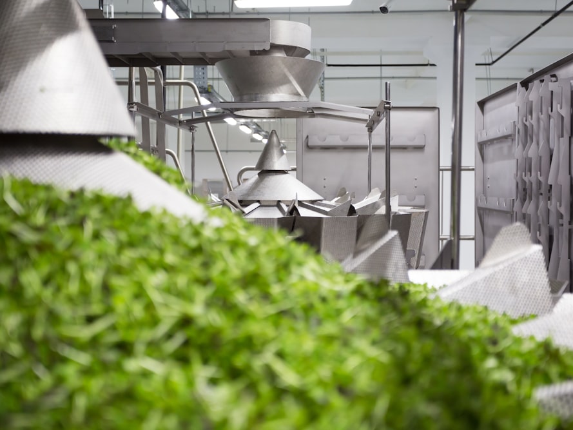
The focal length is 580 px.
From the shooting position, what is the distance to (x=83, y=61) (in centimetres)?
108

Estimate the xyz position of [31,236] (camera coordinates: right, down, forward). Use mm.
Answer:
(-330, 28, 754)

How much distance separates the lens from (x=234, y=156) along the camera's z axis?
18.7 meters

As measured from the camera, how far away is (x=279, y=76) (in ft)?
8.06

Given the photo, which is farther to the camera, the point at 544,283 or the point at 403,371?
the point at 544,283

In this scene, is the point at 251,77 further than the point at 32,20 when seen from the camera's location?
Yes

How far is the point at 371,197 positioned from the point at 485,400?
2.01 meters

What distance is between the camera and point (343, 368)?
635 millimetres

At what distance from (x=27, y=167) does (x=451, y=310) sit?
0.79 metres

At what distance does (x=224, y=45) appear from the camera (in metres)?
2.10

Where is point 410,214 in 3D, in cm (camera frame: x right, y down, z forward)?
(47, 0, 219)

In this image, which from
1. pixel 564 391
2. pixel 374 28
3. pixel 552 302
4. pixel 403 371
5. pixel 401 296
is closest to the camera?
pixel 403 371

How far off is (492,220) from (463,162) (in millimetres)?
4243

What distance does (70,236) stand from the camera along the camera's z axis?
764 millimetres

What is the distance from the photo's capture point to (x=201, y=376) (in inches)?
24.4

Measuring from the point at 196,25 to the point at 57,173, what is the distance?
4.15 ft

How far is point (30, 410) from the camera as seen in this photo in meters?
0.60

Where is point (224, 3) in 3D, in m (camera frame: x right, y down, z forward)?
(-0.89, -3.03, 8.37)

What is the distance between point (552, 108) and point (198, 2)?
6.22m

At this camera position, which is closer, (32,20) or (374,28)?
(32,20)

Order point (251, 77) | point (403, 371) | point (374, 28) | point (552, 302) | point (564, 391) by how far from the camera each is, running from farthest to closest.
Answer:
1. point (374, 28)
2. point (251, 77)
3. point (552, 302)
4. point (564, 391)
5. point (403, 371)

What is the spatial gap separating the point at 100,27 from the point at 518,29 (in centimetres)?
750

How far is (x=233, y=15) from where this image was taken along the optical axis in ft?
27.7
